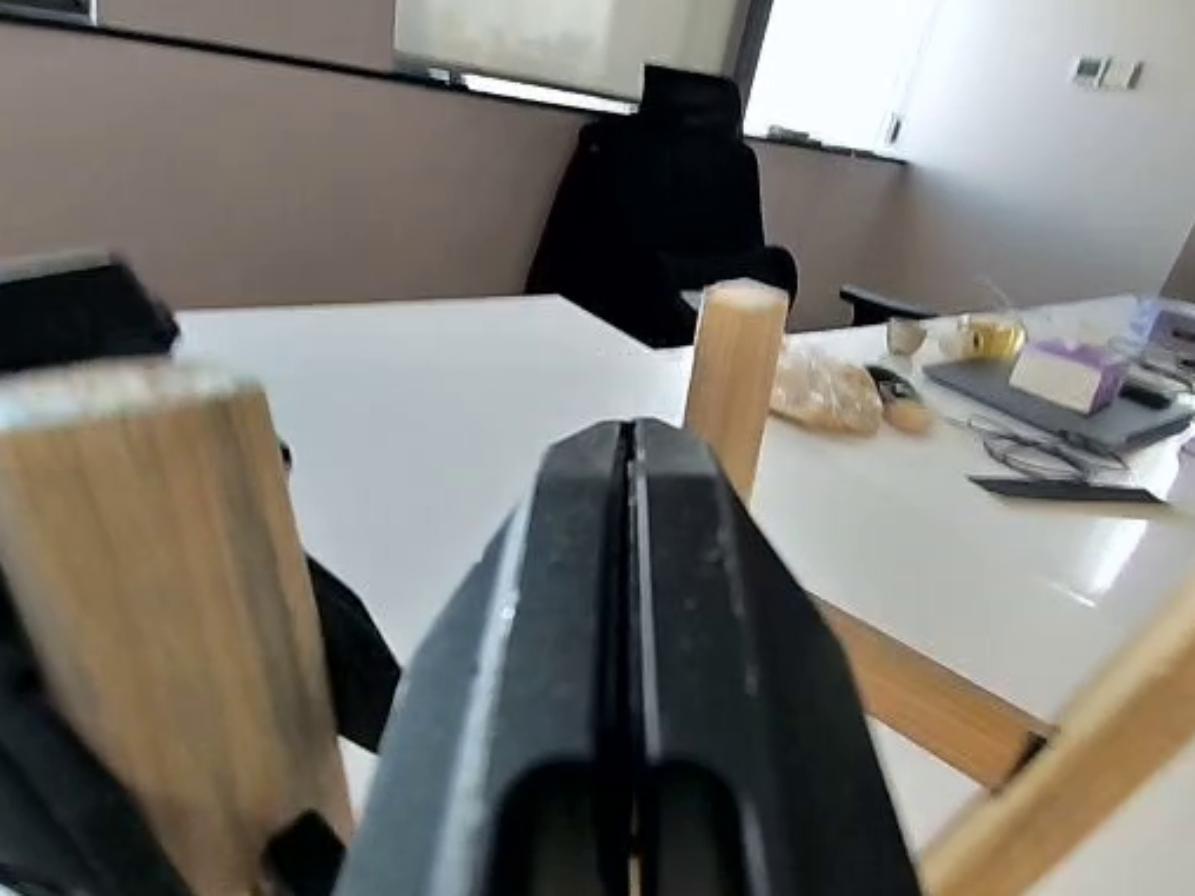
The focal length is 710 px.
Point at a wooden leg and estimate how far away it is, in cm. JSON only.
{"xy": [130, 490], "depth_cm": 9.6}
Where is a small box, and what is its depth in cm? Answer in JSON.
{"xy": [1080, 377], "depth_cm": 85.0}
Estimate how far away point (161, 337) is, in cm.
12.5
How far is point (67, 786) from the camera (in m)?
0.103
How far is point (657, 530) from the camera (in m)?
0.069
